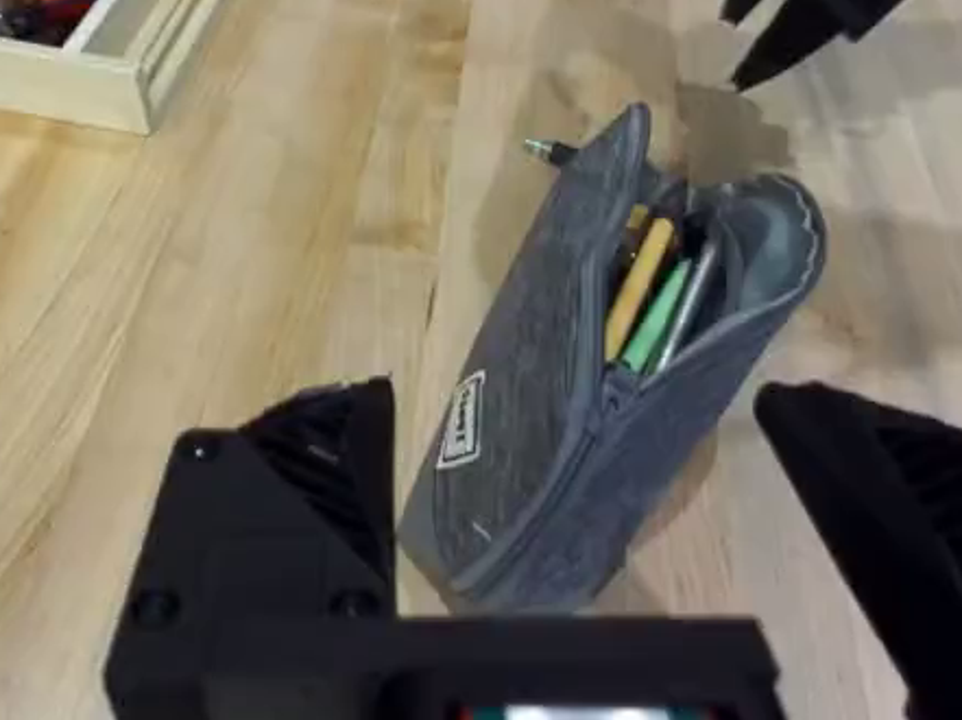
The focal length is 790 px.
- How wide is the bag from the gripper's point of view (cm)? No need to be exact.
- 9 cm
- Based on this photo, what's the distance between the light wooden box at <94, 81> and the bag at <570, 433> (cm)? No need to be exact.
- 31 cm
